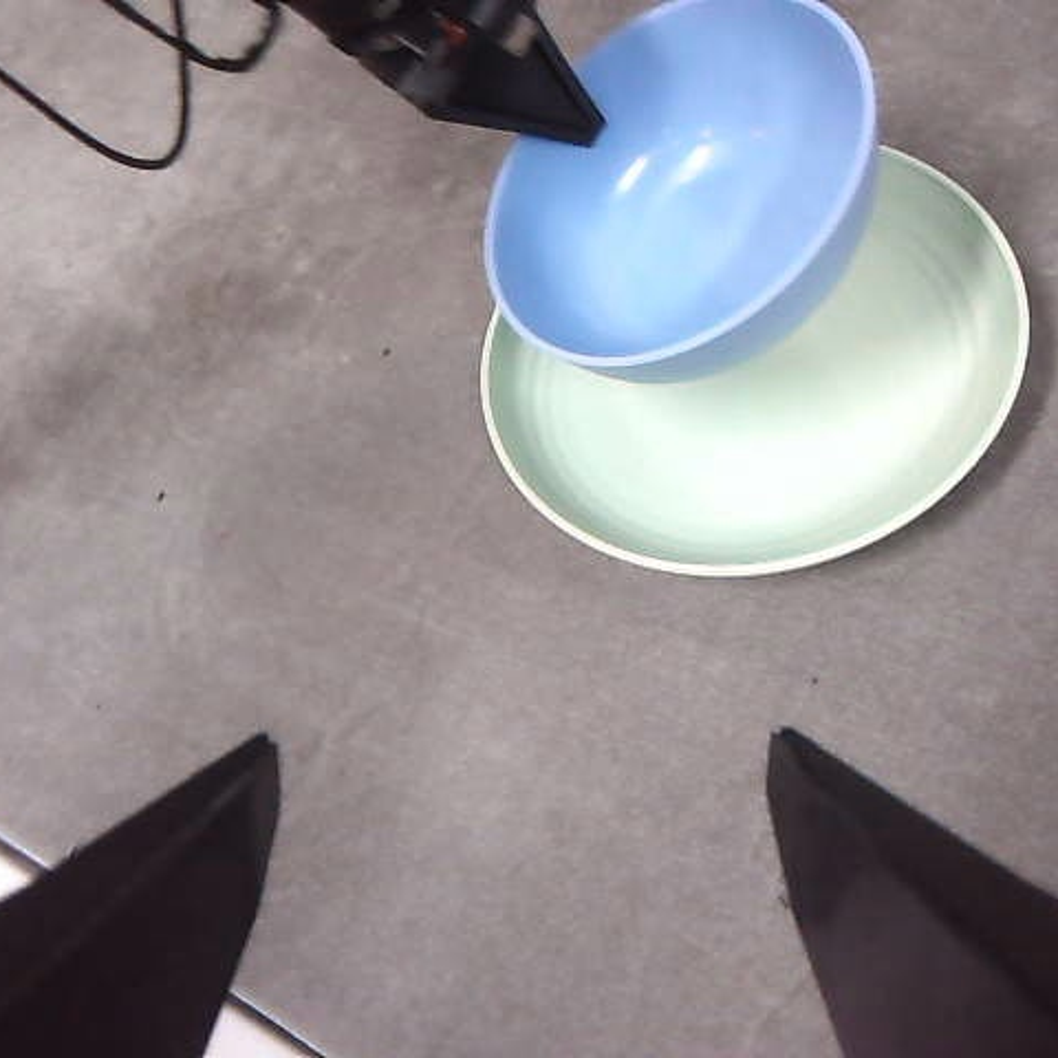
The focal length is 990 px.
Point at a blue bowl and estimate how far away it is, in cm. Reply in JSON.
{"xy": [691, 186], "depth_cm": 38.7}
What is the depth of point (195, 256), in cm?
52.3
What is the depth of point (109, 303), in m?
0.527
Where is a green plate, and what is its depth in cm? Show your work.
Position in the image: (790, 422)
Edge pixels: (522, 492), (1024, 288)
Size in the image = √((1024 − 522)² + (492 − 288)²) = 542 px
Physical size ≈ 19.0 cm
Depth = focal length × physical size / size in the image = 990 × 19.0 / 542 = 34.7 cm
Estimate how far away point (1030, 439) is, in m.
0.350
